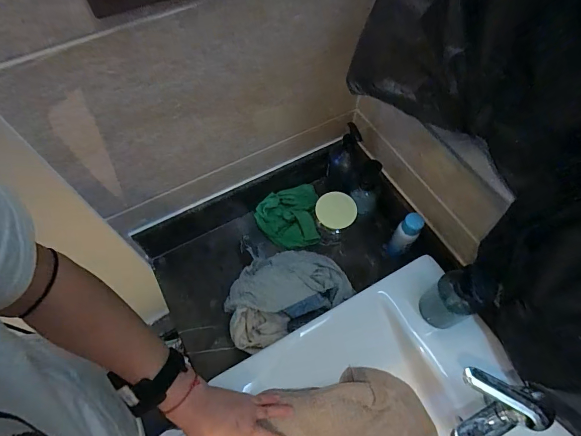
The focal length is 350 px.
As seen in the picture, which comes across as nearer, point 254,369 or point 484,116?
point 484,116

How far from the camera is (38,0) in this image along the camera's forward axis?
1.067 ft

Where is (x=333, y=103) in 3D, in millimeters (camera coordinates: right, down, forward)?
(87, -231, 713)

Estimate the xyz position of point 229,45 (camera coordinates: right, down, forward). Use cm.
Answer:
(-8.6, -24.2, 49.4)

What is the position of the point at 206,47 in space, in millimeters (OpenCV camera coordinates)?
(-112, -228, 472)

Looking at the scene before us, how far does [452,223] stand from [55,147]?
0.653 meters

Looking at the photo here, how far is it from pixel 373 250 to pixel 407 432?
0.350 meters

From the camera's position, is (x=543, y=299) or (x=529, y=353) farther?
(x=529, y=353)

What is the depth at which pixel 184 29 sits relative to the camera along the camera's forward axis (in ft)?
1.420

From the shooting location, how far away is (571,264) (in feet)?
1.204

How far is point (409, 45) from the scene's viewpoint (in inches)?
15.53

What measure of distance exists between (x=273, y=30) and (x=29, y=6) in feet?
0.966

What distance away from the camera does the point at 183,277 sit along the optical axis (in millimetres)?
765

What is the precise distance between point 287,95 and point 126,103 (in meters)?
0.261

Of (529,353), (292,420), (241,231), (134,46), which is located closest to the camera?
(134,46)

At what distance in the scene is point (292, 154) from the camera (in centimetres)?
76.5

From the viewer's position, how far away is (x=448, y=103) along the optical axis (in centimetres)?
42.5

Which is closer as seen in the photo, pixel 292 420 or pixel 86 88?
pixel 86 88

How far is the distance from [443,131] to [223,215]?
493 millimetres

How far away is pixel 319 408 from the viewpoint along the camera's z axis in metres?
0.557

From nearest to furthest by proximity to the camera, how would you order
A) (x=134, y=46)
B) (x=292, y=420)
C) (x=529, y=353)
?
1. (x=134, y=46)
2. (x=529, y=353)
3. (x=292, y=420)

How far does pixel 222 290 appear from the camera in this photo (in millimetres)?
749

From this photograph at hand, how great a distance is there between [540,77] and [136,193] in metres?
0.588
